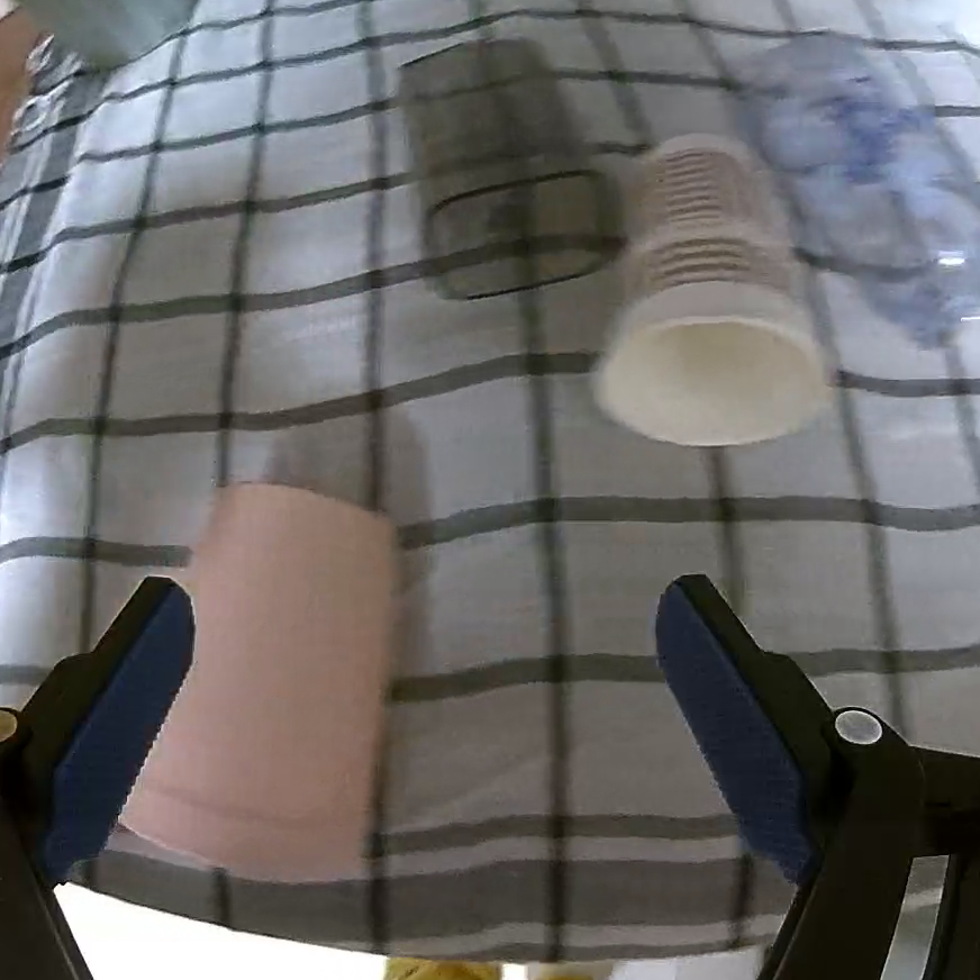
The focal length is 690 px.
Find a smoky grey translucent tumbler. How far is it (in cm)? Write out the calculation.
Location: (505, 168)
Edge pixels: (411, 177), (593, 155)
Size in pixels = √((593 − 411)² + (177 − 155)²) = 183 px
Physical size ≈ 8.0 cm
Distance = focal length × physical size / size in pixels = 690 × 8.0 / 183 = 30.2 cm
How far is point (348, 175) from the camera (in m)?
0.300
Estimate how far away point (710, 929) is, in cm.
16.0
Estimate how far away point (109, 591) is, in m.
0.243
